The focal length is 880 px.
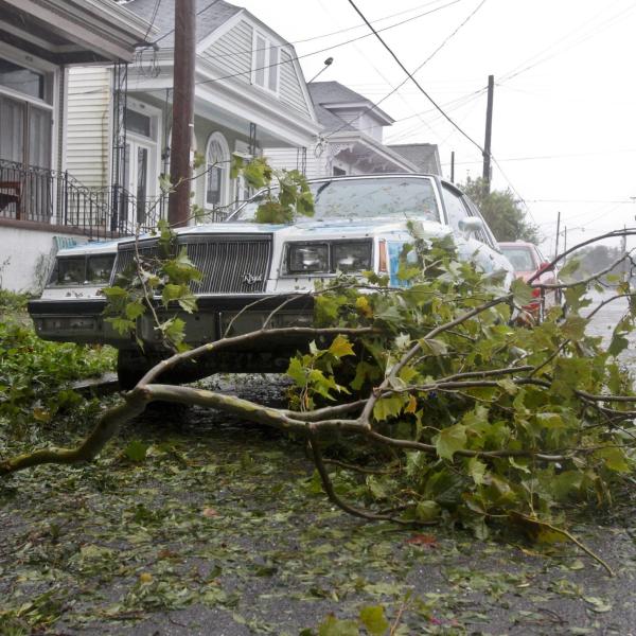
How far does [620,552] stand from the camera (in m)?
3.37

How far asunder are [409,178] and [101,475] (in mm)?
3535

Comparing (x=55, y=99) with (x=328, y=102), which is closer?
(x=55, y=99)

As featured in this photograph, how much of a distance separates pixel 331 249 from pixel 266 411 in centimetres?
198

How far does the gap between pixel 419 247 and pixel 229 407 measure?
226 cm

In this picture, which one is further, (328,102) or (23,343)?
(328,102)

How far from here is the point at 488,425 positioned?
3.41 m

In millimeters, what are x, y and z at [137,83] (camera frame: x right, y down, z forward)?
(-3807, -4946, 18547)

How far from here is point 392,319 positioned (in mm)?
4262

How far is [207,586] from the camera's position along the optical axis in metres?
2.90

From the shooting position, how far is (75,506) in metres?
3.86

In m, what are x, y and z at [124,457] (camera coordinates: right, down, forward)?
(-1.03, 0.74, 4.70)

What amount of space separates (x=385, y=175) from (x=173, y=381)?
2.25 meters

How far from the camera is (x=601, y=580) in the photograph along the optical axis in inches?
121

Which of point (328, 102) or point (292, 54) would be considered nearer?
point (292, 54)

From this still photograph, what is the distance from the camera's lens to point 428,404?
4.19m

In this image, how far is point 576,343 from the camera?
4.14 metres

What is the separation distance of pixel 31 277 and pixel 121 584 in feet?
40.5

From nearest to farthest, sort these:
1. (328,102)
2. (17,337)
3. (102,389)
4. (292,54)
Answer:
1. (102,389)
2. (17,337)
3. (292,54)
4. (328,102)

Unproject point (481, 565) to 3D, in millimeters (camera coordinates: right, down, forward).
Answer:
(589, 889, 3164)

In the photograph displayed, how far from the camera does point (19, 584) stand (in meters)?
2.90

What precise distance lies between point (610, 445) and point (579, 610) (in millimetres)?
1017

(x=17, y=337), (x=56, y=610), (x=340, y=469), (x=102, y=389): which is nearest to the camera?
(x=56, y=610)
